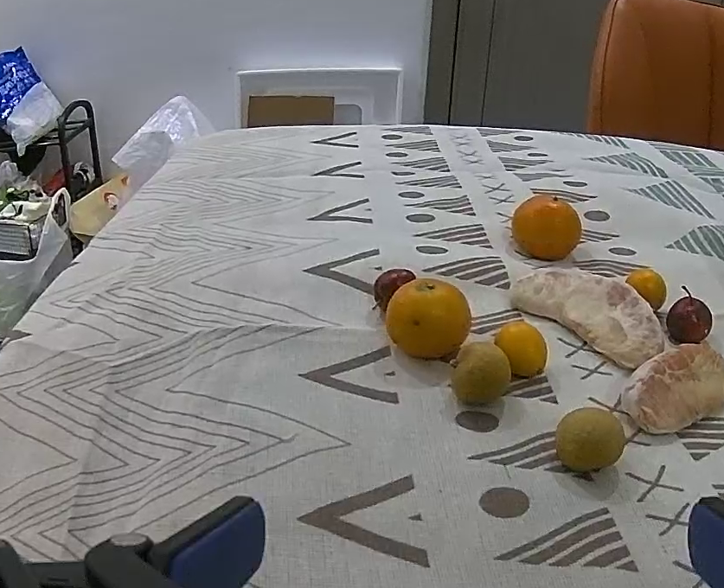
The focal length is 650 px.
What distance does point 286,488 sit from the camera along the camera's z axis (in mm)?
230

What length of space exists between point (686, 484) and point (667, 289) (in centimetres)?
15.9

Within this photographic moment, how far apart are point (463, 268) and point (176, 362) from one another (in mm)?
167

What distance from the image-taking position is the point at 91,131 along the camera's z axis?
1.787 metres

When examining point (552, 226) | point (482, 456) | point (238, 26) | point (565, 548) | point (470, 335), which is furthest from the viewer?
point (238, 26)

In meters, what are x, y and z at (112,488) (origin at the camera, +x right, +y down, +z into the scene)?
(-0.099, 0.072, 0.229)

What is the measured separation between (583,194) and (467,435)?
0.265m

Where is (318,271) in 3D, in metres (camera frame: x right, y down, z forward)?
(-0.024, -0.012, 0.361)

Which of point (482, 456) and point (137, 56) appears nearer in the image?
point (482, 456)

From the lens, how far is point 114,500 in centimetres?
22.4

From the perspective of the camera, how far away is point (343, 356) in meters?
0.302

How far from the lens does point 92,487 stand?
0.753 ft

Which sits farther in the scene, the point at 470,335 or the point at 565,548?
the point at 470,335

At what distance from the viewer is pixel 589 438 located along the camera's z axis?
0.752ft

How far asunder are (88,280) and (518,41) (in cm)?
160.1

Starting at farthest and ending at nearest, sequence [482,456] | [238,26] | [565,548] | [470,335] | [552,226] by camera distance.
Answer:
[238,26] → [552,226] → [470,335] → [482,456] → [565,548]

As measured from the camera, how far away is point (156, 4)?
1.651 metres

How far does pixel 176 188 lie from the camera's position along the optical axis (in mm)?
490

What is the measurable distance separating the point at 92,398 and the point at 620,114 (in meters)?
0.729

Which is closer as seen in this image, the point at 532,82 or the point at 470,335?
the point at 470,335

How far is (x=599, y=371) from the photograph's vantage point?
11.47 inches

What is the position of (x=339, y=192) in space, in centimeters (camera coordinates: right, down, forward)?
(-1.8, -7.4, 46.8)

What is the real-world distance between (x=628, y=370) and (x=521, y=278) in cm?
8.0
